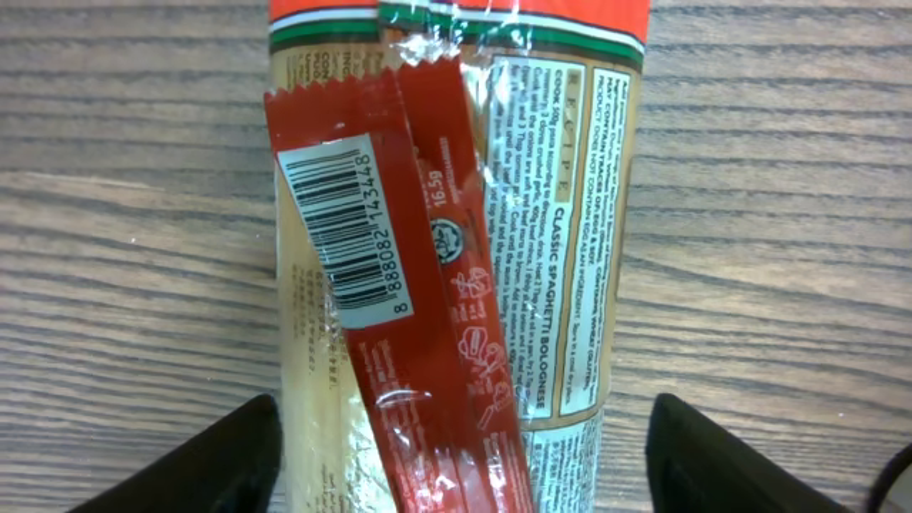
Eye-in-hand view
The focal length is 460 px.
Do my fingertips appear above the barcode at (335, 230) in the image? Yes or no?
No
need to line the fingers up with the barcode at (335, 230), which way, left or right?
left
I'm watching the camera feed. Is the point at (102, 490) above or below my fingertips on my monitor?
Below
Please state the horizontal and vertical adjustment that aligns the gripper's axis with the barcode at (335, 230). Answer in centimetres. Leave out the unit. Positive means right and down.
-2.1, -3.9
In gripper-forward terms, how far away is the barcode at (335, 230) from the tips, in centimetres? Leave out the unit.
0.8
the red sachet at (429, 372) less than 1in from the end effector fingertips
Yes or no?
Yes
